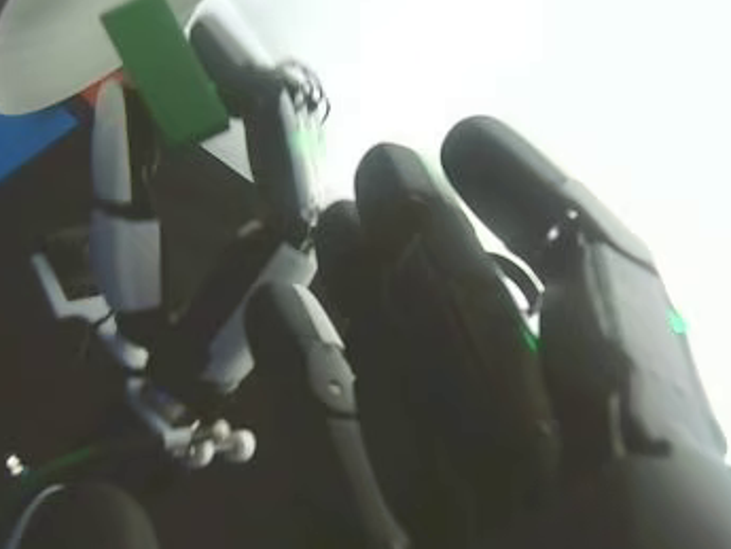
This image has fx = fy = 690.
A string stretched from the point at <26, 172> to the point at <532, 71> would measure 35 centimetres.
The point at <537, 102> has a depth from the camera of 48 centimetres.
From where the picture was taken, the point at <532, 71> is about 47 centimetres away.
